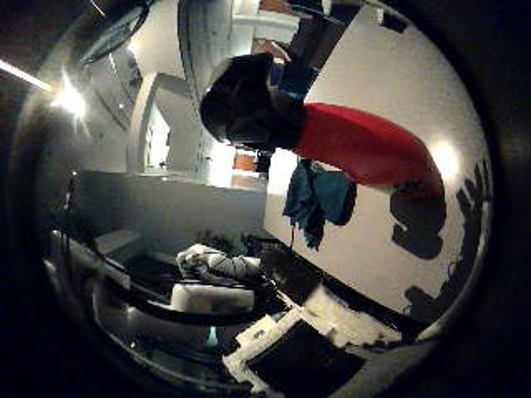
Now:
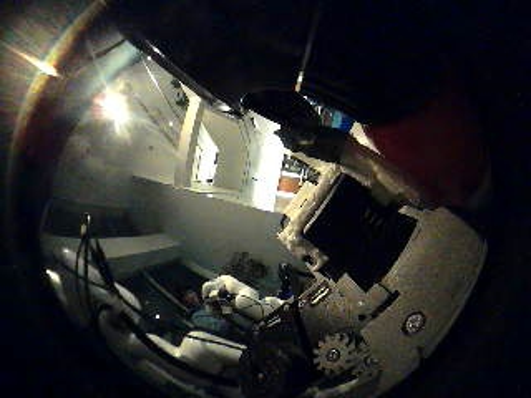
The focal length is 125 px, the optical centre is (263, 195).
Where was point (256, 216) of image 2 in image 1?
[215, 194]
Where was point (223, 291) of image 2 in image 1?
[195, 256]
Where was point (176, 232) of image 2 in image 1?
[136, 224]
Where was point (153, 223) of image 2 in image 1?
[112, 218]
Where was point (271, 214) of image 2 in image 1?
[230, 191]
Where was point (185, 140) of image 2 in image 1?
[136, 122]
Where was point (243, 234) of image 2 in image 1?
[203, 214]
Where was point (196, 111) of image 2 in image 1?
[149, 90]
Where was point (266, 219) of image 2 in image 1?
[225, 196]
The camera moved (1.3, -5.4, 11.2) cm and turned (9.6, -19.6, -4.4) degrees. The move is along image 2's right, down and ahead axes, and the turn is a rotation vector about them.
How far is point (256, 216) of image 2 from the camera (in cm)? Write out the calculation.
Match in image 1: (215, 194)
Lens distortion: small
Without the rotation = (215, 194) rotated by (-9.6, 19.6, 4.4) degrees = (259, 213)
Shift in x = 259 - 256 = 3 px, too small to triangulate
Estimated depth ≈ 235.7 cm
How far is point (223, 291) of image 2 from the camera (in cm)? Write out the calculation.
Match in image 1: (195, 256)
Lens distortion: too large to triangulate
Estimated depth ≈ 51.4 cm
